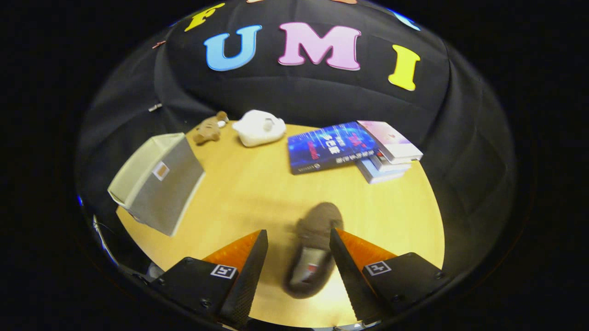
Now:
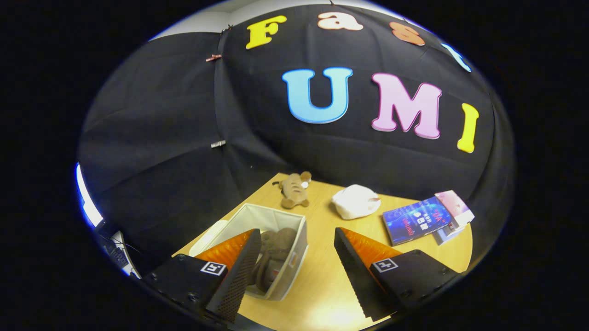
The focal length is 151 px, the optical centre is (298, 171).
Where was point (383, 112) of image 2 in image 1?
[289, 50]
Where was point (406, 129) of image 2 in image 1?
[316, 62]
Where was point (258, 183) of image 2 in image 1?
hidden
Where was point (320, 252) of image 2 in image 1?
[215, 179]
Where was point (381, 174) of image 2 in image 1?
[296, 107]
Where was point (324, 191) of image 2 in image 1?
hidden
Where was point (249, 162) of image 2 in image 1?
[183, 119]
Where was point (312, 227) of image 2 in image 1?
[216, 157]
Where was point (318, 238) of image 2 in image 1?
[218, 167]
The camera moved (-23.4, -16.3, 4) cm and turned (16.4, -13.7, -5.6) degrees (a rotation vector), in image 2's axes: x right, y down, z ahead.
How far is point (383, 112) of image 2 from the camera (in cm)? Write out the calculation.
Same point in image 1: (289, 50)
Lens distortion: too large to triangulate
Depth by eye ≈ 54.3 cm
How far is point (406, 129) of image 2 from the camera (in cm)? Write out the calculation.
Same point in image 1: (316, 62)
Lens distortion: too large to triangulate
Depth by eye ≈ 53.0 cm
